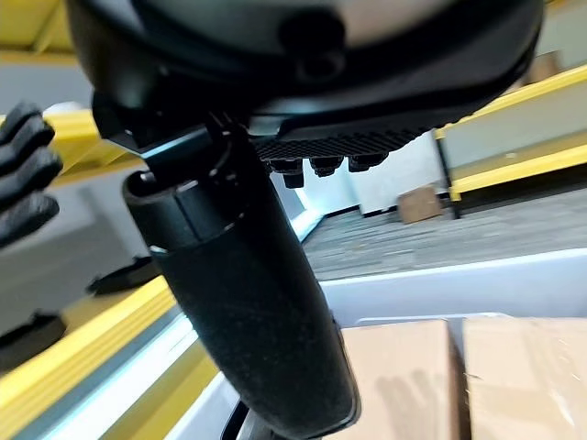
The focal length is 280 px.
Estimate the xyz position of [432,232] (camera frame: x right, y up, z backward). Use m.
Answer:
(0.795, -0.009, -1.570)

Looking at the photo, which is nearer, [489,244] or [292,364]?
[292,364]

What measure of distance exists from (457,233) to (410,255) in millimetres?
276

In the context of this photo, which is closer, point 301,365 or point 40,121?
point 301,365

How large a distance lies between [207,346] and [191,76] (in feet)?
0.181

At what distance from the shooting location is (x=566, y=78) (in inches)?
44.55

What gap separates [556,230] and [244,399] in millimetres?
1537

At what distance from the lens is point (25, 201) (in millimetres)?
152

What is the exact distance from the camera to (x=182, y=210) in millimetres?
49

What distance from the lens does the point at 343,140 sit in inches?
2.98

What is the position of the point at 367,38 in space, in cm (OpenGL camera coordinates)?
(1.3, 3.2, -4.6)

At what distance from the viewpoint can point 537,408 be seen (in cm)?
28.7

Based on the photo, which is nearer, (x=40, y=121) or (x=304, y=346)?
(x=304, y=346)

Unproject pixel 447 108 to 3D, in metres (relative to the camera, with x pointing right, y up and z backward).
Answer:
(0.033, 0.026, -0.059)

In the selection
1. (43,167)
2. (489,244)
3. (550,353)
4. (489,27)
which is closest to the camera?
(489,27)

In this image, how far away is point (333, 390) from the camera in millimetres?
79

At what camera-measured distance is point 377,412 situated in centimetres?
34.3

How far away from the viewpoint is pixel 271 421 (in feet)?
0.254

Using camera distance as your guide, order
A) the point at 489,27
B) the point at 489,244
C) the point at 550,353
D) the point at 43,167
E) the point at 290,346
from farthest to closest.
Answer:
the point at 489,244 > the point at 550,353 > the point at 43,167 > the point at 290,346 > the point at 489,27

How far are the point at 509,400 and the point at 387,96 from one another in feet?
1.312

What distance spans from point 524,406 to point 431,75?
39.7 centimetres

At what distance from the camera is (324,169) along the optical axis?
0.429ft

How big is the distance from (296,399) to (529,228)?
61.77 inches
